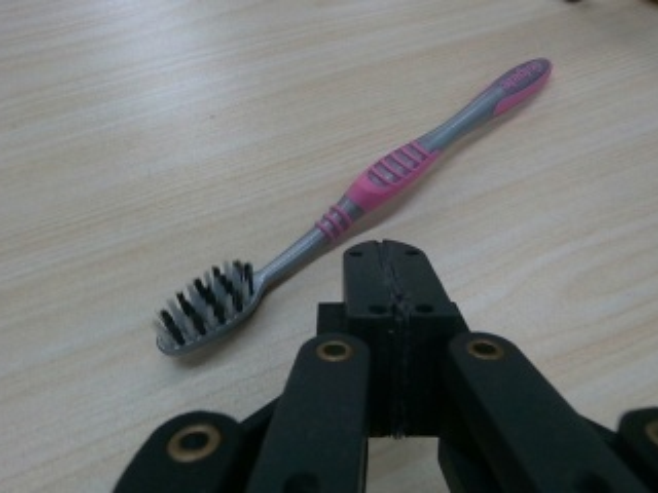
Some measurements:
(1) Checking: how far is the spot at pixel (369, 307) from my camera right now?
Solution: Depth: 8.0 cm.
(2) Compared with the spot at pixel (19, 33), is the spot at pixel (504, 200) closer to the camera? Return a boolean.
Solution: true
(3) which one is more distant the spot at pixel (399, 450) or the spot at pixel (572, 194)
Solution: The spot at pixel (572, 194), by depth.
